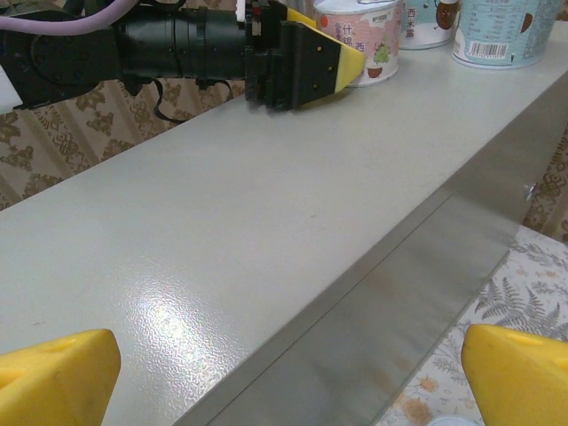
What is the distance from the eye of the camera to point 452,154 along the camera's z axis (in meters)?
0.217

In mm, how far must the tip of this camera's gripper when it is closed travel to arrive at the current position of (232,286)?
77

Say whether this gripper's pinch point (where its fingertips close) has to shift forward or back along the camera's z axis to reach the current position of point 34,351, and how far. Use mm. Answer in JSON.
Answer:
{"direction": "back", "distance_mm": 17}

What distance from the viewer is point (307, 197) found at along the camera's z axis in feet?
0.675

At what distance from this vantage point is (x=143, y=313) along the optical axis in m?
0.160

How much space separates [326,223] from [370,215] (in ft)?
0.080

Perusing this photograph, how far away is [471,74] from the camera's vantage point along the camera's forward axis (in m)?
0.296

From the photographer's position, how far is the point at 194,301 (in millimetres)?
162

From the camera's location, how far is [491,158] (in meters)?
0.244

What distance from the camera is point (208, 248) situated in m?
0.186

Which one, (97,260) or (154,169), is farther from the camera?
(154,169)

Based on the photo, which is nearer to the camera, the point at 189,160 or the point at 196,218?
the point at 196,218

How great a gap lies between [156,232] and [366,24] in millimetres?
233

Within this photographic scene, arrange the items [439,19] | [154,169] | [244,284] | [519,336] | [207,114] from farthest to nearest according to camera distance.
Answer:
1. [439,19]
2. [207,114]
3. [154,169]
4. [244,284]
5. [519,336]

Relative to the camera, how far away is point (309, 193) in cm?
20.8

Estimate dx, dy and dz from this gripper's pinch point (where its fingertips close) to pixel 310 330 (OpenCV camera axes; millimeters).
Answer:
(10, 21, 72)

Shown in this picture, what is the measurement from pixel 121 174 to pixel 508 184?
13.39 inches

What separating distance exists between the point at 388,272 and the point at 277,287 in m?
0.077

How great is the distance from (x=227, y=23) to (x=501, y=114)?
213 mm

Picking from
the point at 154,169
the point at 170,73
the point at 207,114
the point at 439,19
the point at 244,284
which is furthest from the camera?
the point at 439,19

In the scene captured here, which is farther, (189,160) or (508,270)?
(508,270)

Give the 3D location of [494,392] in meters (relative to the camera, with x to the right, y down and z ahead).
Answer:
(0.050, 0.043, 0.081)

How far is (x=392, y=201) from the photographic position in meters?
0.193

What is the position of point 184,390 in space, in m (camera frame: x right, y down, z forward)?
(-0.039, 0.068, 0.132)

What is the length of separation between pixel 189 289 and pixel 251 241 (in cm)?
4.0

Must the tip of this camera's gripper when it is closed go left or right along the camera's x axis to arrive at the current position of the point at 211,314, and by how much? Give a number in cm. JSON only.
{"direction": "left", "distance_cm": 3.5}

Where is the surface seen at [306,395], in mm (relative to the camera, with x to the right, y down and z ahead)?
(12, 108, 203)
